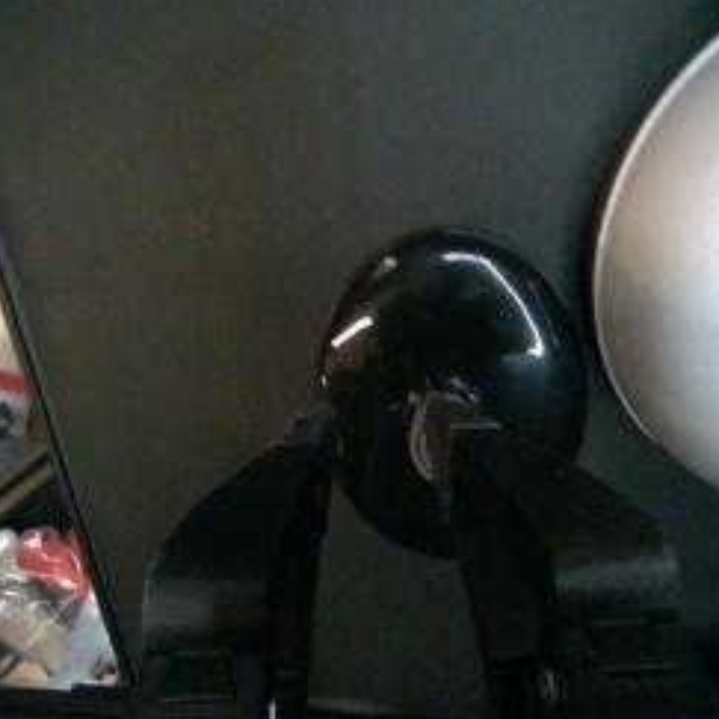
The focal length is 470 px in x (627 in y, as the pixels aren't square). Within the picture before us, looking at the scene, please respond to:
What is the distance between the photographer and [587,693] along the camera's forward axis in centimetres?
6.5

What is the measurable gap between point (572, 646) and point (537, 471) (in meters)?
0.029

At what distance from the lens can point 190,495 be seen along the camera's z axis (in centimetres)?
22.6

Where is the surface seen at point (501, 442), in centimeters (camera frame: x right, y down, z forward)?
(3.3, 1.4, 10.7)

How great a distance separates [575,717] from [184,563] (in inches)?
2.39

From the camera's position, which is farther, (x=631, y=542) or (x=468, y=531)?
(x=468, y=531)

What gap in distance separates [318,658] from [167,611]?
0.643 ft

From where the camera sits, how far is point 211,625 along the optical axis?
0.069 meters

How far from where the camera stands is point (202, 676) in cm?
6.8

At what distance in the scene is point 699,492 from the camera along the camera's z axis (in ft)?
0.646

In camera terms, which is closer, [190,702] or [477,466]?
[190,702]

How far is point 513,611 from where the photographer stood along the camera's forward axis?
105 millimetres

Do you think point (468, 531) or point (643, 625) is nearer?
point (643, 625)

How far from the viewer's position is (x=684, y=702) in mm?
64

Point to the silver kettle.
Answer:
(682,255)

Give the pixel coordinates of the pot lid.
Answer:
[424,297]

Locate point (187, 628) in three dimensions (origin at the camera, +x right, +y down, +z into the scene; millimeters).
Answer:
(-26, 30, 69)

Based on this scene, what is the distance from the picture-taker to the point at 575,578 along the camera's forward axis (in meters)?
0.071
